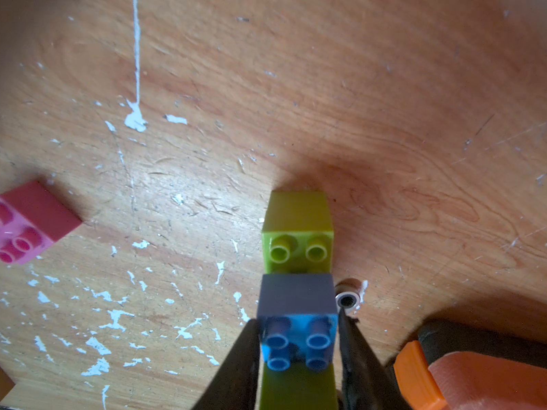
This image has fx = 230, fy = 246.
Query: If this photo were rotated 90 degrees clockwise, would the pink square brick seen at (34, 231) be above or below the lime plastic brick seen at (296, 231)?
Result: Above.
Query: After trading the spots of the lime plastic brick seen at (296, 231) and the pink square brick seen at (34, 231), which way would the lime plastic brick seen at (296, 231) have moved in the picture, left or right?
Result: Left.
